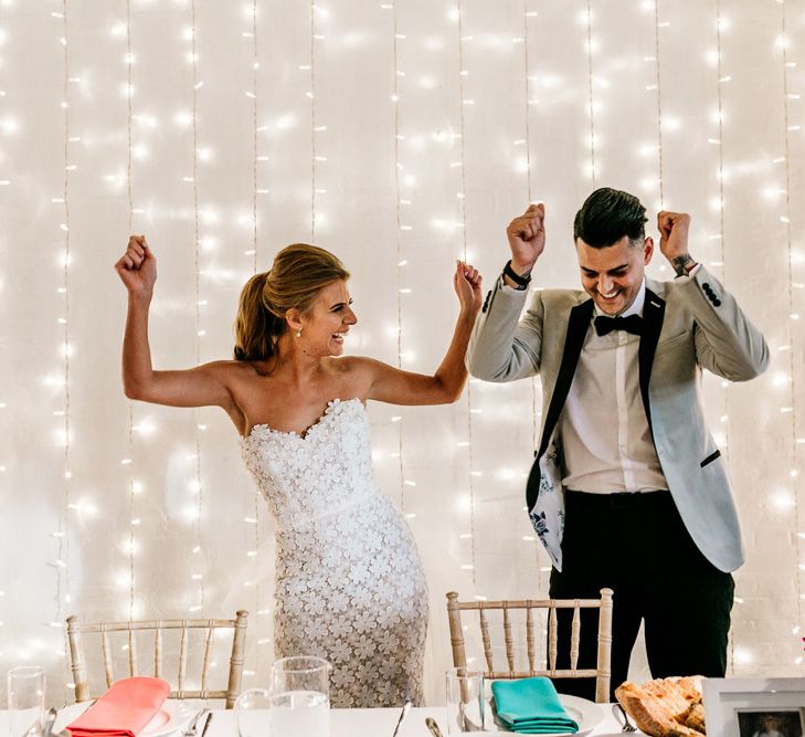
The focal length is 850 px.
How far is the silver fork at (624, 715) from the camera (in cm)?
147.6
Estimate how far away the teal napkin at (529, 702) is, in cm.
144.1
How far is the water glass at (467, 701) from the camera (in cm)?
125.4
